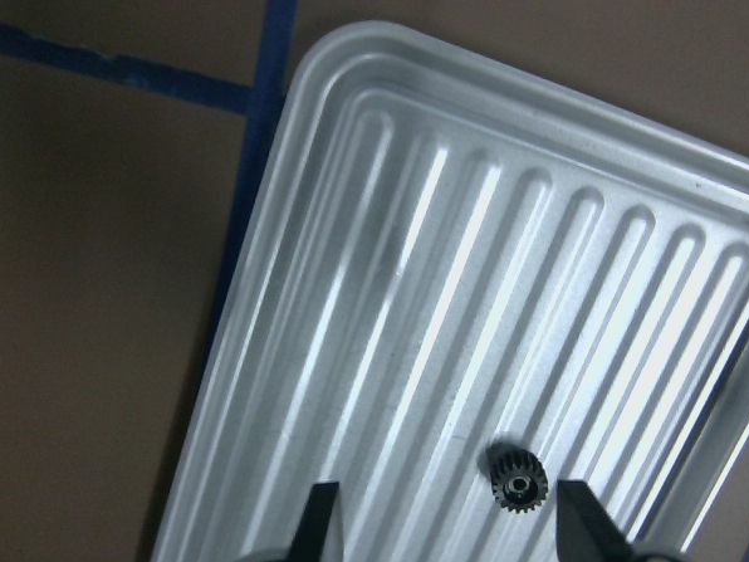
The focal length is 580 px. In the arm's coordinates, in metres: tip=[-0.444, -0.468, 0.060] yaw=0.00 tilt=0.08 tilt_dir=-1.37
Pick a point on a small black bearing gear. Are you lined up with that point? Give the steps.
Small black bearing gear: at (518, 474)
Where the gripper would land: (432, 415)
Offset right in the picture ≈ 0.032 m
Offset up in the picture ≈ -0.021 m
Picture right, in the arm's axes = (cos(yaw), sin(yaw)) = (cos(0.00), sin(0.00)) = (1.000, 0.000)
Picture up, in the arm's axes = (-sin(yaw), cos(yaw)) = (0.000, 1.000)
Move = offset right × picture right + offset up × picture up = 0.032 × (1.000, 0.000) + (-0.021) × (0.000, 1.000) = (0.032, -0.021) m
Goal = tip + move = (-0.444, -0.468) + (0.032, -0.021) = (-0.412, -0.489) m
Length of the move = √(0.032² + (-0.021)²) = 0.038 m
Lined up (within 0.02 m)? 0.038 ≥ 0.02, so no
